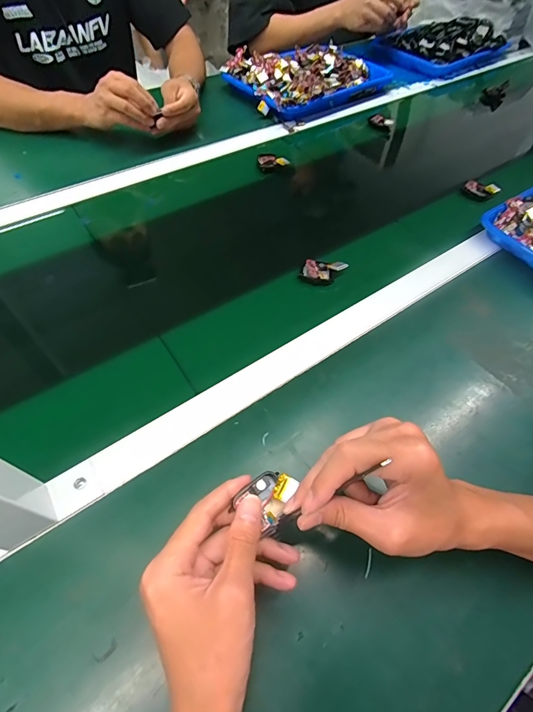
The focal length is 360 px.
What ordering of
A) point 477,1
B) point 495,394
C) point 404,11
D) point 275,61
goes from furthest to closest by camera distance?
point 477,1
point 404,11
point 275,61
point 495,394

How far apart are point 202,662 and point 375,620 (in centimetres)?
14.9

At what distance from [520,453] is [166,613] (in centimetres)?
35.8

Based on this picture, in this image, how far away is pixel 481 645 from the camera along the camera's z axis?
280 mm

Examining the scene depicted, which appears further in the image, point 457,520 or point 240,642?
point 457,520

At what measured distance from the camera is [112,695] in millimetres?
255

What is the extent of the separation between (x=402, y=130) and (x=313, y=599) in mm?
2344

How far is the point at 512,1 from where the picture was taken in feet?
3.060

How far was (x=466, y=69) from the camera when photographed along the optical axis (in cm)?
97.1

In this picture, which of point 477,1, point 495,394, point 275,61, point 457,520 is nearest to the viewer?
point 457,520

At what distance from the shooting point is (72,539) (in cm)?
30.2

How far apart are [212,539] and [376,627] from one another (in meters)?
0.146

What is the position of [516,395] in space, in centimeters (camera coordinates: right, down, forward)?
(27.7, 4.3, 40.2)

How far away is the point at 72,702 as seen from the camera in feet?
0.829

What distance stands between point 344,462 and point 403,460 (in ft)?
0.120

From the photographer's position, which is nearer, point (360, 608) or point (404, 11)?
point (360, 608)

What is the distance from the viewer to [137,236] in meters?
1.088

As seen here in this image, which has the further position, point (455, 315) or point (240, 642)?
point (455, 315)

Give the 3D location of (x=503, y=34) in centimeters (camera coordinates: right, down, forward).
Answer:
(65.6, -88.8, 98.9)

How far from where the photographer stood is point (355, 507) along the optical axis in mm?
251

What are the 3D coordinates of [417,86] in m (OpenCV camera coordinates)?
(0.354, -0.632, 0.840)

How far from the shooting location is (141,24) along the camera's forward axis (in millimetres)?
799

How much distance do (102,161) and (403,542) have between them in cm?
78.6
